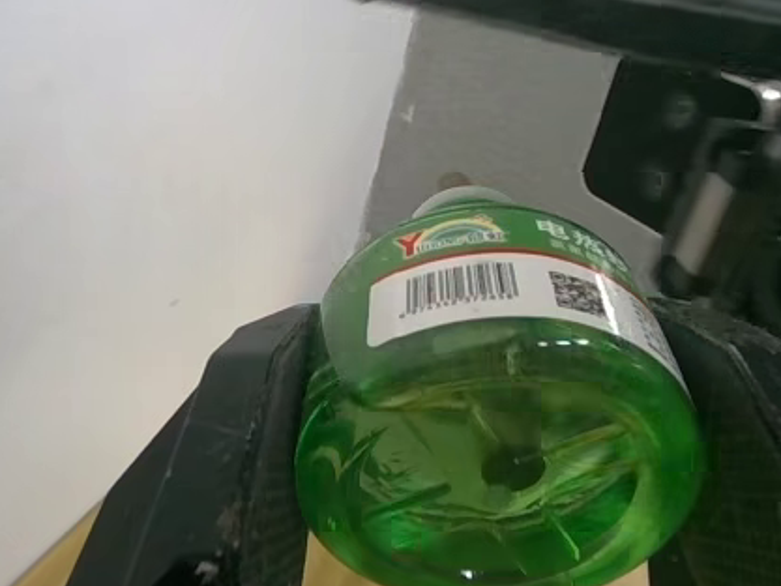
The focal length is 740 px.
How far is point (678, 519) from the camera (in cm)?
8.0
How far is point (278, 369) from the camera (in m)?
0.08
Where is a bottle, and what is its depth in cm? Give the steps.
Position in the image: (495, 431)
Edge pixels: (312, 369), (703, 439)
Apparent span = √((703 - 312)² + (439 - 369)²) = 397 px
True span ≈ 4.1 cm
Depth = focal length × true span / apparent span = 740 × 4.1 / 397 = 7.6 cm
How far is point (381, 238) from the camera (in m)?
0.09
